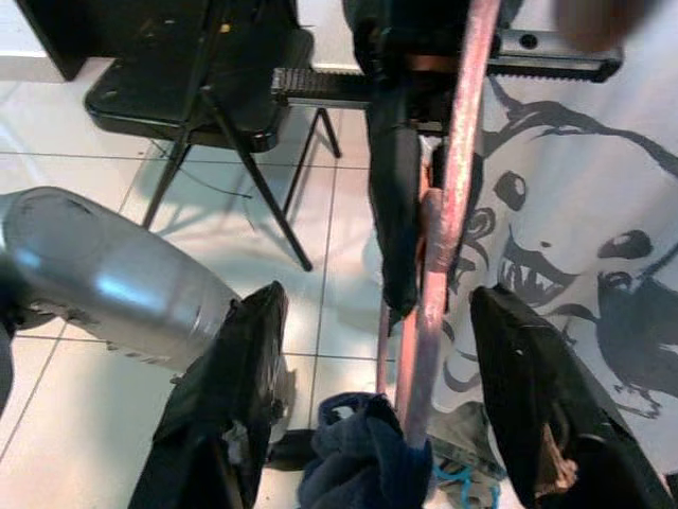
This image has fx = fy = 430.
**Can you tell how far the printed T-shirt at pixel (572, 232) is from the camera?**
approx. 0.306 m

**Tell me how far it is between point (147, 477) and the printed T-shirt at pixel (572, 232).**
approx. 0.315 m

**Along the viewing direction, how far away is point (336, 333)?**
approx. 0.922 m

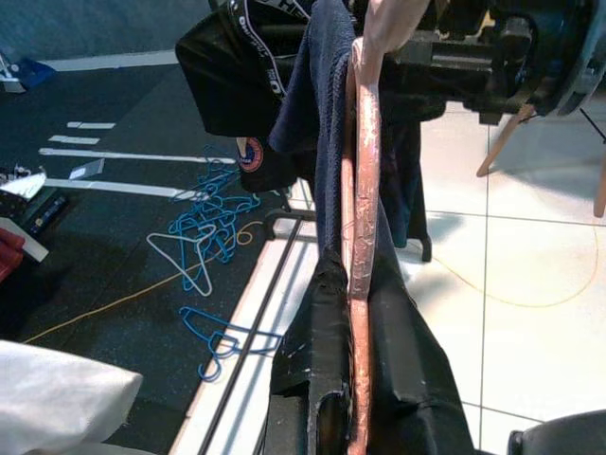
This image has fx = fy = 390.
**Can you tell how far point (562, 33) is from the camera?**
approx. 0.164 m

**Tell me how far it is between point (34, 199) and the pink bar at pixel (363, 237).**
approx. 1.627 m

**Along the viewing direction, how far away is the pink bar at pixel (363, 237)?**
approx. 0.073 m

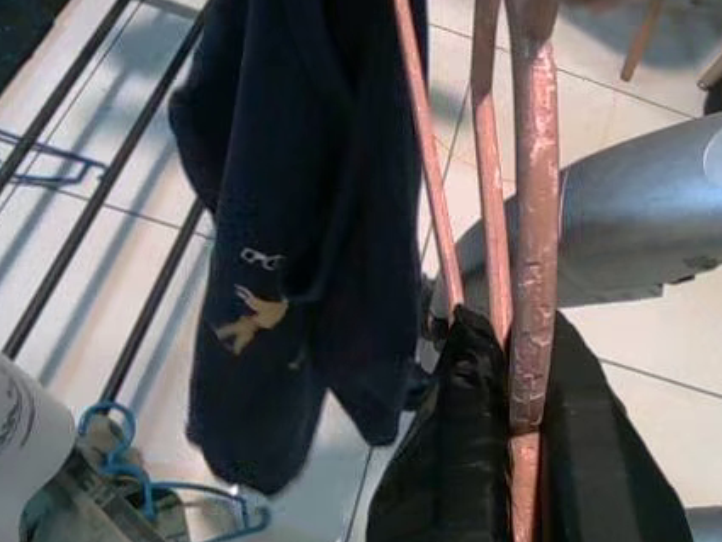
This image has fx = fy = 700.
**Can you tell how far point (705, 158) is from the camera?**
approx. 0.294 m

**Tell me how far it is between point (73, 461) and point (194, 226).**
approx. 0.366 m

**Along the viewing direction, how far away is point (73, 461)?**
approx. 0.698 m

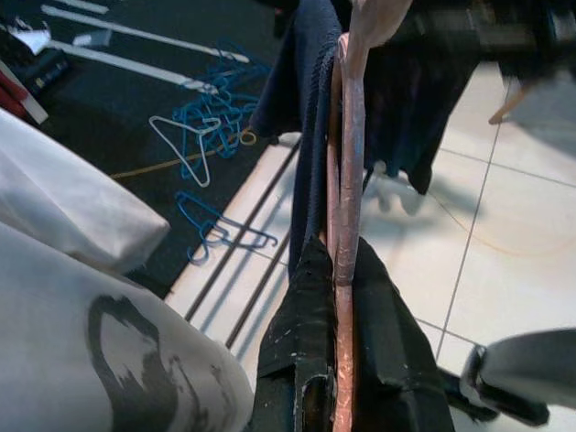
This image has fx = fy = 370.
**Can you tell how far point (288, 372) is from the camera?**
approx. 0.062 m

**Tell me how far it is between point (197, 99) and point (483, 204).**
approx. 0.967 m

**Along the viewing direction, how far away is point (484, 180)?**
approx. 1.095 m

